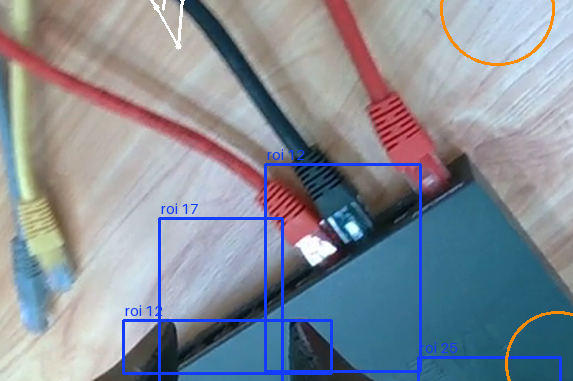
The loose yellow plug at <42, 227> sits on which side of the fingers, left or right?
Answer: Left.
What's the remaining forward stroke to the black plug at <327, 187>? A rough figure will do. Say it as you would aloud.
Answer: Sixty-three millimetres.
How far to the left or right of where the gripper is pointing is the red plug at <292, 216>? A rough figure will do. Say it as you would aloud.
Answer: Right: nineteen millimetres.
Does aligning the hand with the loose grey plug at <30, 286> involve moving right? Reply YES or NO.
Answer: NO.
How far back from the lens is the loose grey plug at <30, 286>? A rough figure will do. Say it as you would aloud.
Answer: Two hundred forty-nine millimetres.
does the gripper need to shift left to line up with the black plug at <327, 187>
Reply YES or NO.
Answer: NO.
